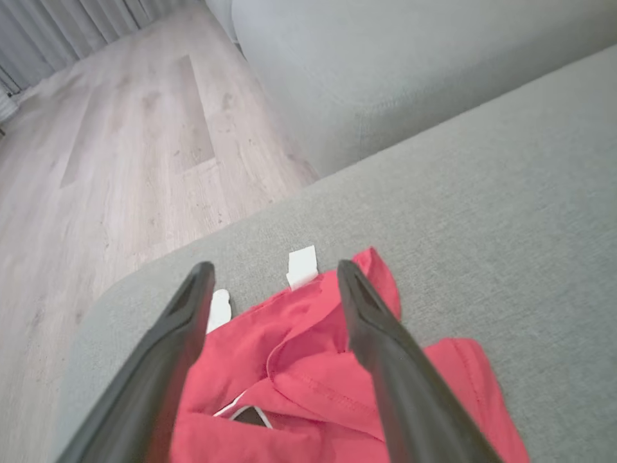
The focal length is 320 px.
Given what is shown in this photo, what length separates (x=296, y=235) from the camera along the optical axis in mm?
316

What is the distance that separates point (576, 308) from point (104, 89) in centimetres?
247.1

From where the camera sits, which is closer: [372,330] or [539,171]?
[372,330]

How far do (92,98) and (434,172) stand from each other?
2.310 meters

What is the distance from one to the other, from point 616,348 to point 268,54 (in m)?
0.865

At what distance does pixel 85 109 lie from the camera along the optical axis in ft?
5.915

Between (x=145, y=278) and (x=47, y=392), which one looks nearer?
(x=145, y=278)

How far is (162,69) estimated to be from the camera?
1.847m

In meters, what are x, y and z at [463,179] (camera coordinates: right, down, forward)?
(0.140, -0.048, 0.304)

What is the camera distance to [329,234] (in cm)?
30.4

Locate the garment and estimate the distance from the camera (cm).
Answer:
(313, 373), 19.5 cm

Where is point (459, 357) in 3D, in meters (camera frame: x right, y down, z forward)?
(0.089, 0.075, 0.191)

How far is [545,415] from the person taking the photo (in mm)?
179

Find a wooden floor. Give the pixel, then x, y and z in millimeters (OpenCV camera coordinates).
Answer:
[120, 141], at (-876, -423, 1397)

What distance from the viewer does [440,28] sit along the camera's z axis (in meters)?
0.530

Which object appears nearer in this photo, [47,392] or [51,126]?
[47,392]

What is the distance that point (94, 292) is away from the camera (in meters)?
0.847

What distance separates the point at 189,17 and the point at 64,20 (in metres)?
1.147

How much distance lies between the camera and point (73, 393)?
0.272 metres
